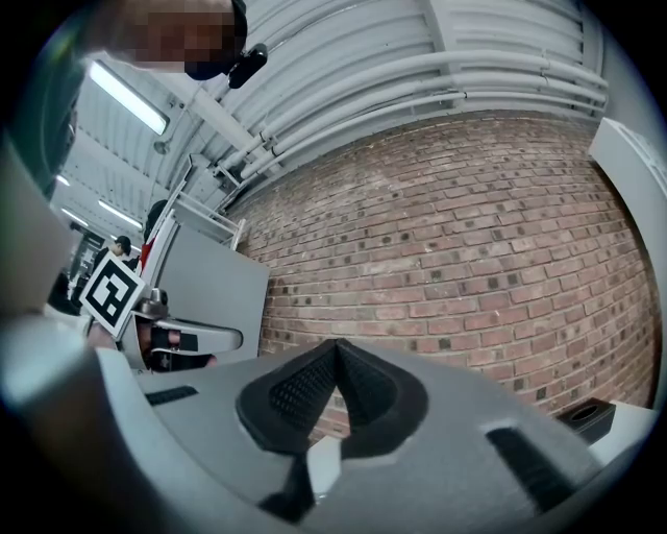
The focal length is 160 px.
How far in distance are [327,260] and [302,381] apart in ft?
2.29

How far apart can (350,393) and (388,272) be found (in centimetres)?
55.5

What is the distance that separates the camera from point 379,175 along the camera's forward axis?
81.3cm

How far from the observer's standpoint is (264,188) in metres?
1.56

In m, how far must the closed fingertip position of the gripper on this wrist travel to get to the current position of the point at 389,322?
0.49

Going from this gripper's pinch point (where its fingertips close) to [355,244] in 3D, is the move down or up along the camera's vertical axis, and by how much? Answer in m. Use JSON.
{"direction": "up", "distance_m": 0.134}

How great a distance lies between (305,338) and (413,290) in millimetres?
496

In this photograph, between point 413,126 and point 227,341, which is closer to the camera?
point 227,341

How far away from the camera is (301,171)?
1272 mm

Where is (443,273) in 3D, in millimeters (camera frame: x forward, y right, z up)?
(498, 382, -42)

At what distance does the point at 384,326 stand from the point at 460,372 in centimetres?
52.6

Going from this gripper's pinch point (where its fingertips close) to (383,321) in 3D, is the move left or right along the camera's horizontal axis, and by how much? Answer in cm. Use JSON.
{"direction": "right", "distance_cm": 17.7}

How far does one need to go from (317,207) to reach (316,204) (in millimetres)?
22

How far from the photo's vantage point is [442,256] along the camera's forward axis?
52.0 cm

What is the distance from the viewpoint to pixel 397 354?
0.267 feet

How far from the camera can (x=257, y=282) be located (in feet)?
2.46

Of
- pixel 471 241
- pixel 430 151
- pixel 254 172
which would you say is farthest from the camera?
pixel 254 172

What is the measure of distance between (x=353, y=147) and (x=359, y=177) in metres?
0.41

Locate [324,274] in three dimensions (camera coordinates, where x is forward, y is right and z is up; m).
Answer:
(0.739, -0.055, -0.061)

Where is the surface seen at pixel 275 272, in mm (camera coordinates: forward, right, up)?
(918, -368, -65)

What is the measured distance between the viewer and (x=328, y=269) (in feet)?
2.43

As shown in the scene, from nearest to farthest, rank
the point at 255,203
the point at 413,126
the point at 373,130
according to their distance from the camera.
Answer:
1. the point at 413,126
2. the point at 373,130
3. the point at 255,203

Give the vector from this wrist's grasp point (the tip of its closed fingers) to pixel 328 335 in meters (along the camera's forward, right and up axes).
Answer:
(0.510, -0.024, -0.251)

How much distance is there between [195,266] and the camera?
19.07 inches

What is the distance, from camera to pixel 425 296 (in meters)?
0.50

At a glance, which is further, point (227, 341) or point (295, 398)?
point (227, 341)
